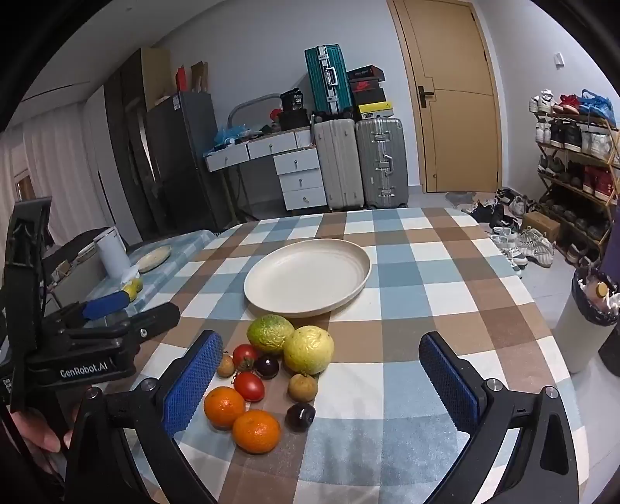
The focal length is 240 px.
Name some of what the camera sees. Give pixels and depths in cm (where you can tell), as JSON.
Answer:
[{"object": "bin", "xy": [585, 322]}, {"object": "green citrus", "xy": [270, 333], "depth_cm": 23.9}, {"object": "yellow citrus", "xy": [309, 350], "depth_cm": 21.2}, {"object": "empty cream plate", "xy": [308, 279], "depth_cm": 37.8}]

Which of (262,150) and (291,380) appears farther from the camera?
(262,150)

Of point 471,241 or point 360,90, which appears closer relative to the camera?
point 471,241

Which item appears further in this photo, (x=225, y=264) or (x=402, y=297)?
(x=225, y=264)

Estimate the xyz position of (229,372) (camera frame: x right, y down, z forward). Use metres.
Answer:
(-0.102, 0.116, 0.233)

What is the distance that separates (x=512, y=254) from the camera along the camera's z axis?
2.928 feet

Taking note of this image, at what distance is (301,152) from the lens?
1.652 m

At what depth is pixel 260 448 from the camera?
5.82 inches

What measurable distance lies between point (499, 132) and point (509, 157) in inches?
10.96

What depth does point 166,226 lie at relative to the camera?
7.442 feet

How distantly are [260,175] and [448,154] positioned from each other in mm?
1873

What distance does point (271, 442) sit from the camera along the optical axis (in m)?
0.154

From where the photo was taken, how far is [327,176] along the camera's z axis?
173.4 centimetres

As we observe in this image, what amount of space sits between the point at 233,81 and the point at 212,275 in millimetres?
2343

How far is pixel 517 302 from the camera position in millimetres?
242

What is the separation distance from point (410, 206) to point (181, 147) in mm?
2110

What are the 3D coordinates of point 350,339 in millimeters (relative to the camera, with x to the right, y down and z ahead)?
(34, 82, 266)

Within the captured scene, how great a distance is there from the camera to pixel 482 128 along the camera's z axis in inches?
63.81
